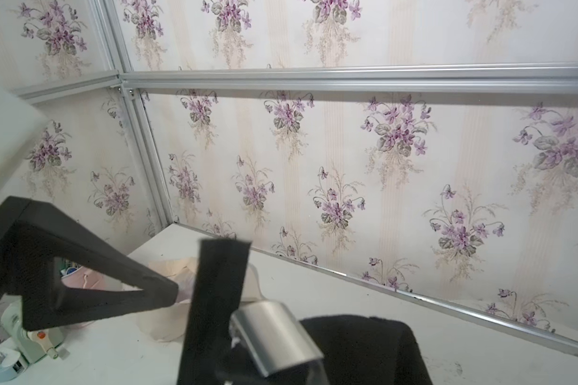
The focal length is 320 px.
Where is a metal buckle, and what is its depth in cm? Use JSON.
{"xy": [273, 339], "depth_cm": 8.5}
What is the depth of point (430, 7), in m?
0.451
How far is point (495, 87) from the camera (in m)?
0.408
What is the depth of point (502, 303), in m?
0.573
